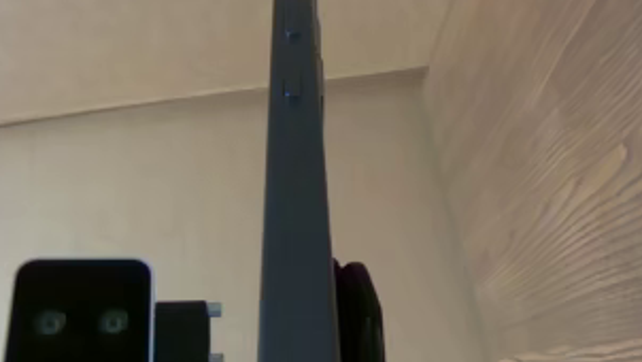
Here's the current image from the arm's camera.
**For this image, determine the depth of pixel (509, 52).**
About 60.4 centimetres.

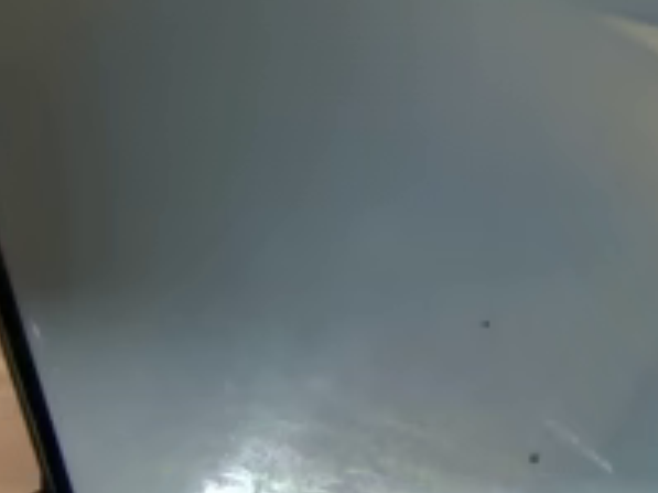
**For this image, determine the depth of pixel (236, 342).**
About 7.9 centimetres.

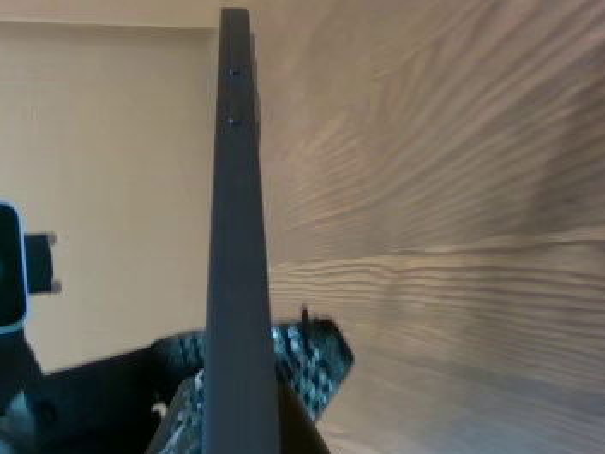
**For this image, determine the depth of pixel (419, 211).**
About 37.4 centimetres.

